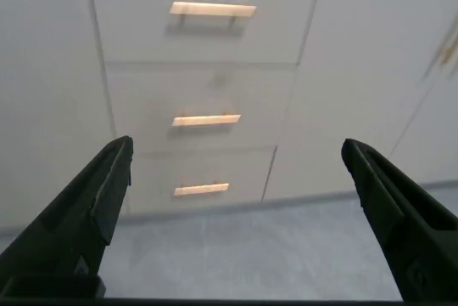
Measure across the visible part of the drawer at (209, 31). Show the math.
Actual size ~ 42.5 cm
Opposite edges: (100, 31), (305, 31)
Size in pixels = 305 - 100 = 205 px
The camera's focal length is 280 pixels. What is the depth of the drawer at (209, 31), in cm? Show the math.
Distance = focal length * actual size / size in pixels = 280 * 42.5 / 205 = 58.0 cm
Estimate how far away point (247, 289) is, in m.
0.759
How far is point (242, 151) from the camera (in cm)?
79.2
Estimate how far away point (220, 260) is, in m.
0.822
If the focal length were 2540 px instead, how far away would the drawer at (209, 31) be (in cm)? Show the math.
Distance = focal length * actual size / size in pixels = 2540 * 42.5 / 205 = 526.6 cm
